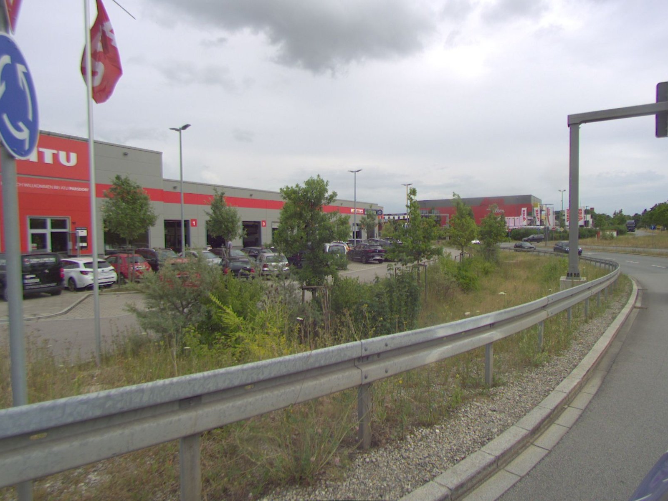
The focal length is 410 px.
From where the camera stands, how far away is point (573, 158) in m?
17.0

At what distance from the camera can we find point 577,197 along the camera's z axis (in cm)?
1703

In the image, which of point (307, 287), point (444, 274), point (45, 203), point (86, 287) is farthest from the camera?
point (45, 203)

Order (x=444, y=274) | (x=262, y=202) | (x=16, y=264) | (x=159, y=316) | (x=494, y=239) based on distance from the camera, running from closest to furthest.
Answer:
(x=159, y=316)
(x=16, y=264)
(x=444, y=274)
(x=494, y=239)
(x=262, y=202)

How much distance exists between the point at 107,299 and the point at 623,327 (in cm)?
1758

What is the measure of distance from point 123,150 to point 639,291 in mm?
34227

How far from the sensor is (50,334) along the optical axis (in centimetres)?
1179

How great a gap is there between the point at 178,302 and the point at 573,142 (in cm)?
1650

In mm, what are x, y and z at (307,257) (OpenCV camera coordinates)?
(-854, 214, 13703)

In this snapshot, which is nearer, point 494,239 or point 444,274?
point 444,274

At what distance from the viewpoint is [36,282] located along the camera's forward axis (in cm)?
1705

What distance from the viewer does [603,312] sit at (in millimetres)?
9112

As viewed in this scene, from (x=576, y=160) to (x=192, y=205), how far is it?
3289cm

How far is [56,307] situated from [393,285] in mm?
12532

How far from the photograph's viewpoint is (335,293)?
571 inches

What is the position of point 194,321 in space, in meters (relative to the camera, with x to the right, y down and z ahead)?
(-3.15, 1.54, 9.53)

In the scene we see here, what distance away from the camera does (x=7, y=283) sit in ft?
55.1

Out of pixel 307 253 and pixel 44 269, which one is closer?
pixel 307 253

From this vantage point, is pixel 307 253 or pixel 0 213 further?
pixel 0 213

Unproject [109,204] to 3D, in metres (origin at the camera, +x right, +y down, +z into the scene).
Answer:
(-10.50, -2.07, 19.73)

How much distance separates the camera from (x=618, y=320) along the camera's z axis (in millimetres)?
8056

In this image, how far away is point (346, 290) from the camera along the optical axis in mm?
13927

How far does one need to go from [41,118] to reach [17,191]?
101 feet
